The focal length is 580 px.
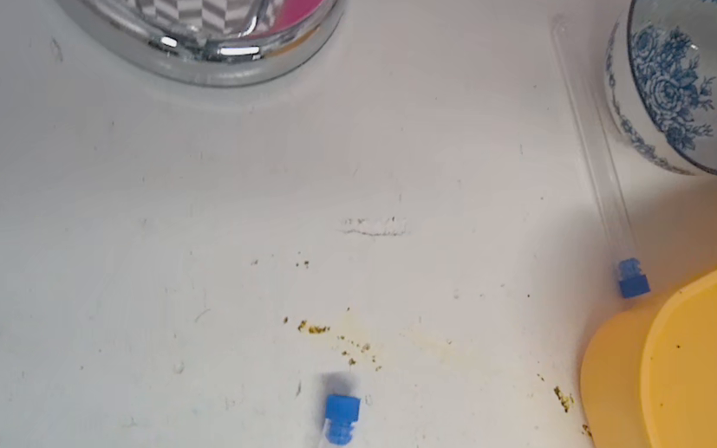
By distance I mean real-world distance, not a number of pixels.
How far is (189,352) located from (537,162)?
0.221m

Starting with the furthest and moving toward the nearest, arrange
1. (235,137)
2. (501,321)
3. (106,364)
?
(501,321) > (235,137) > (106,364)

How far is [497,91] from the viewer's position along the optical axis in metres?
0.347

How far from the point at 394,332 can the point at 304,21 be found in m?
0.153

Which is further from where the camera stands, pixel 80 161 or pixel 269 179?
pixel 269 179

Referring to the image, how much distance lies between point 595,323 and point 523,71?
0.489ft

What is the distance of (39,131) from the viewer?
264 millimetres

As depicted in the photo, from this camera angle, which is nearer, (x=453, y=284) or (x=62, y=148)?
(x=62, y=148)

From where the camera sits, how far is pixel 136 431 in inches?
9.88

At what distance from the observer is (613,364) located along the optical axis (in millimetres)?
294

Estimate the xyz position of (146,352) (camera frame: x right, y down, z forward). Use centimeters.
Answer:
(-9.2, 5.4, 25.9)

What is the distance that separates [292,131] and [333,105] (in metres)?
0.027

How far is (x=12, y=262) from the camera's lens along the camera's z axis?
0.250 metres

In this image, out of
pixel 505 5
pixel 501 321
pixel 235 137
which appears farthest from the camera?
pixel 505 5

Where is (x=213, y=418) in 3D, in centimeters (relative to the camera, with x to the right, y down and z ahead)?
(-6.4, 8.4, 26.2)

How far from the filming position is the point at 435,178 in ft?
1.057

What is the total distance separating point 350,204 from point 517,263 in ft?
0.337

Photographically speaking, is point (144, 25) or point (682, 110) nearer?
point (144, 25)

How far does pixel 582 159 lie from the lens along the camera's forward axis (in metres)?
0.358

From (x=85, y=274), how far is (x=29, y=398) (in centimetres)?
5.2

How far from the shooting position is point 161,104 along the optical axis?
0.929 feet

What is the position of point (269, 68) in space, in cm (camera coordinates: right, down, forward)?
(-4.2, -7.0, 29.6)

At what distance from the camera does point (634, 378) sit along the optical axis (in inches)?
10.82
